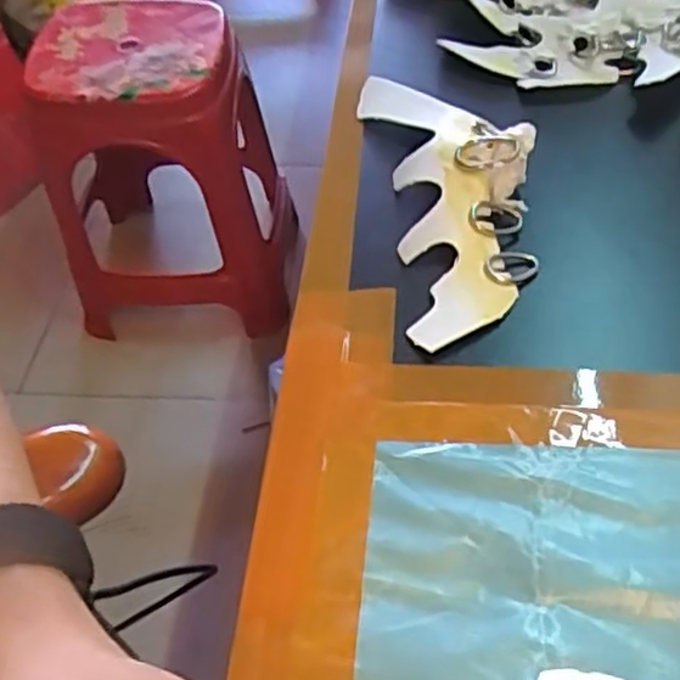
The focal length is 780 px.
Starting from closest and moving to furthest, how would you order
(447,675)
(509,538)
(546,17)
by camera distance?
(447,675) → (509,538) → (546,17)

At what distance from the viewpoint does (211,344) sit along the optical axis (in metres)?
1.31

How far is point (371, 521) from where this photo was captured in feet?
1.00

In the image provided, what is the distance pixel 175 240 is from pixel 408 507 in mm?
1399

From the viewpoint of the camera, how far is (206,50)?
110.0 centimetres

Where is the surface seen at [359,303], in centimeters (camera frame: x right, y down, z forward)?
(1.3, -1.6, 38.3)

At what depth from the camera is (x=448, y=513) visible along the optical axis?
0.30m

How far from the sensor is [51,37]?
113.2 centimetres

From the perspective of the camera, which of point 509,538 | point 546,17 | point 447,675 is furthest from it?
point 546,17

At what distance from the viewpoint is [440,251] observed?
0.39m

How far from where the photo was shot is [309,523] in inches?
12.15

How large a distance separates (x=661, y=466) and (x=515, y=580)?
0.268 ft

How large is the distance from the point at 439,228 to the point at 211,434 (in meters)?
0.91

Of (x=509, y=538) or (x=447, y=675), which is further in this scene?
(x=509, y=538)

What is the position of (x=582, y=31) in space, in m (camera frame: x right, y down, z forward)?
(0.161, -0.199, 0.499)

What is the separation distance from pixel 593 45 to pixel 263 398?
850 mm

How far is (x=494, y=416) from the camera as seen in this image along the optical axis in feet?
1.09

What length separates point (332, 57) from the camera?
5.852ft

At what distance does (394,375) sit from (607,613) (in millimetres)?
138

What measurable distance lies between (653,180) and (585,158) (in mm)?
41

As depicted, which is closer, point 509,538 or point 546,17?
point 509,538

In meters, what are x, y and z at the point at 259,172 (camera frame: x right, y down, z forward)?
(-0.124, -0.286, 1.399)
